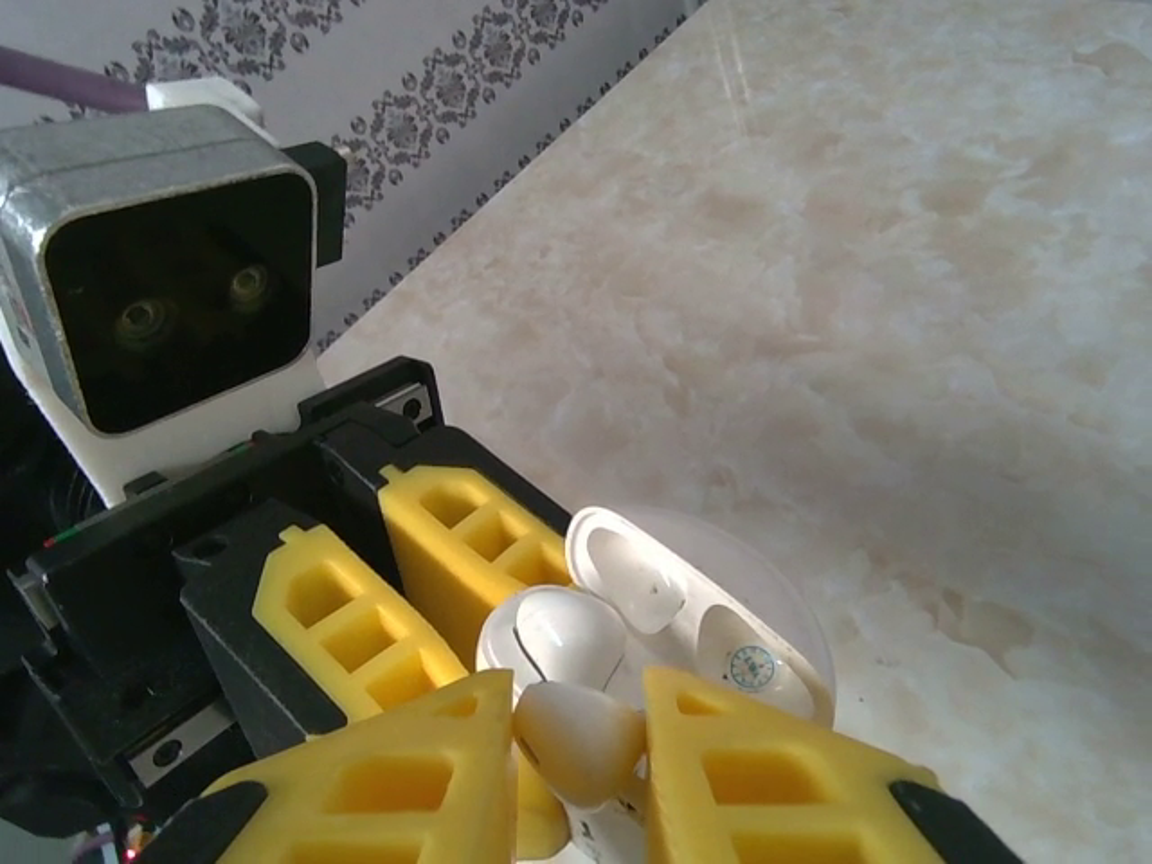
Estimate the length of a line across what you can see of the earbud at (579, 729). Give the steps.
True span ~ 1.4 cm
Endpoints: (551, 786), (598, 691)
Span in the image = sqrt((598 - 551)**2 + (786 - 691)**2) = 106 px
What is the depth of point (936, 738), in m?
0.299
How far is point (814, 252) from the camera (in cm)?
46.7
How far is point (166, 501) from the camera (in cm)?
13.0
